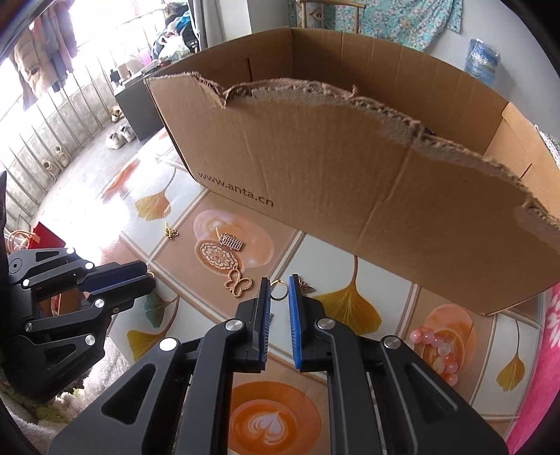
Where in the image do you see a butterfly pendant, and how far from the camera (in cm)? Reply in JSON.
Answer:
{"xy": [238, 284], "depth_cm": 14.6}

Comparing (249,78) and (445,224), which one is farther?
(249,78)

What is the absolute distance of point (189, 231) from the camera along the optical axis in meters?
0.172

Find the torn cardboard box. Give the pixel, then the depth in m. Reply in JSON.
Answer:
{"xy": [350, 182], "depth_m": 0.094}

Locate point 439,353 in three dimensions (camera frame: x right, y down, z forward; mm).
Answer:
(114, 86, 101)

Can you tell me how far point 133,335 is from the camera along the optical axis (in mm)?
128

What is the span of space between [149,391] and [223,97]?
11.8 cm

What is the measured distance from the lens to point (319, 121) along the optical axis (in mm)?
74

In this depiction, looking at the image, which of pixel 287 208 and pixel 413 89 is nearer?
pixel 287 208

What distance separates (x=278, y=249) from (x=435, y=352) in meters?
0.143

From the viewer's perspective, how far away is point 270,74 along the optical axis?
0.688ft

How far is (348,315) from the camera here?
0.128 m

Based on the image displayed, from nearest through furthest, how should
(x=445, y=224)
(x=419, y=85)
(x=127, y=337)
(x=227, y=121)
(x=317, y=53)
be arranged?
(x=445, y=224), (x=227, y=121), (x=127, y=337), (x=419, y=85), (x=317, y=53)

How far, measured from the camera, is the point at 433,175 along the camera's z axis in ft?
0.208

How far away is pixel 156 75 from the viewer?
103mm

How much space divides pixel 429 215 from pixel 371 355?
6.5 centimetres

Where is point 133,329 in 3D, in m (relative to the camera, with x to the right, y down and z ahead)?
(-0.115, 0.077, 0.130)

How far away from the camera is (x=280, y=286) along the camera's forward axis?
14.3 cm

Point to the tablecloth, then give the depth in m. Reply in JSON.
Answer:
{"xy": [385, 291], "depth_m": 0.133}

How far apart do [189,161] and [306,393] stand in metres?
0.194
